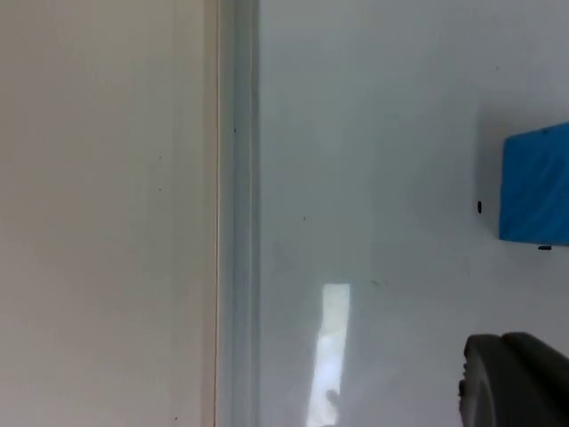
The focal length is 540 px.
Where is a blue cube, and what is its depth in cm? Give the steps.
Pixel: (537, 185)
Edge pixels: (533, 130), (533, 244)
Span in the image = 244 − 130 = 114 px
Physical span ≈ 5.1 cm
Distance = focal length × physical span ÷ span in the image = 540 × 5.1 ÷ 114 = 24.2 cm
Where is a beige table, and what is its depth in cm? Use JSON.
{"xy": [97, 214], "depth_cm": 21.6}
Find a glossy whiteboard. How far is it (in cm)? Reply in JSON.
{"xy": [372, 177], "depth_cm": 25.1}
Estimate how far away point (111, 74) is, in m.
0.22
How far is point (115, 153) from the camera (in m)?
0.22
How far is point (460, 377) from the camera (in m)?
0.26
